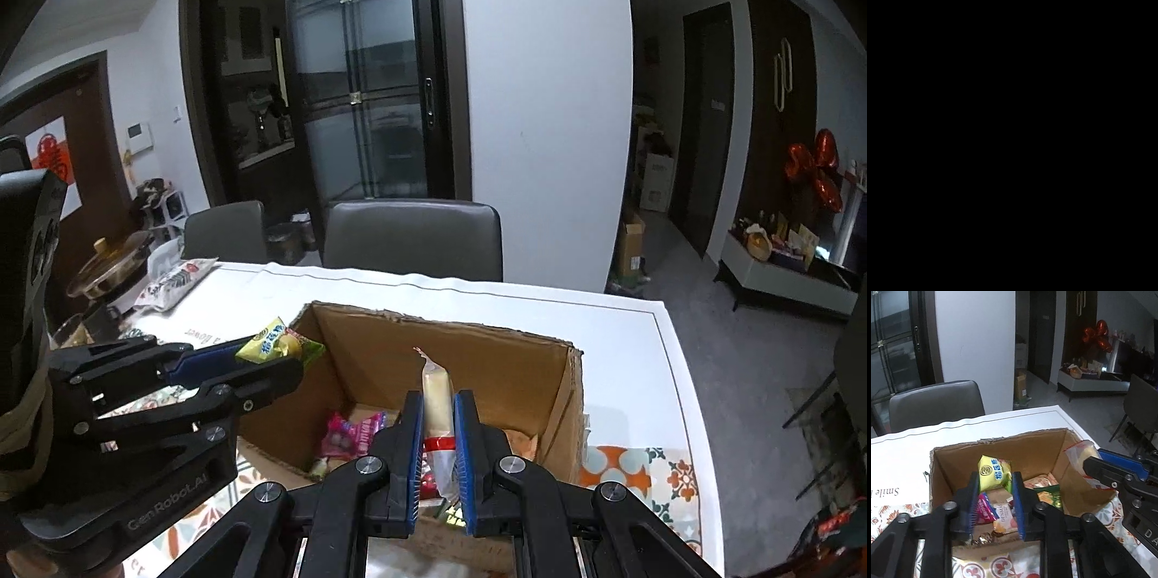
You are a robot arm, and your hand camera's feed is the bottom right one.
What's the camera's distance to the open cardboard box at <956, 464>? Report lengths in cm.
around 23.9 cm
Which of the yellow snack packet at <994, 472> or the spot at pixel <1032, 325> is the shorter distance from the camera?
the yellow snack packet at <994, 472>
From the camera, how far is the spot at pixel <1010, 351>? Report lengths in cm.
around 115.7 cm
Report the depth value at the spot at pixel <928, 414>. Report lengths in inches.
around 20.1 in
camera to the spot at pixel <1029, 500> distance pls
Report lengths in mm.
around 88 mm
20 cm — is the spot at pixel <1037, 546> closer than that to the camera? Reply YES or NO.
NO
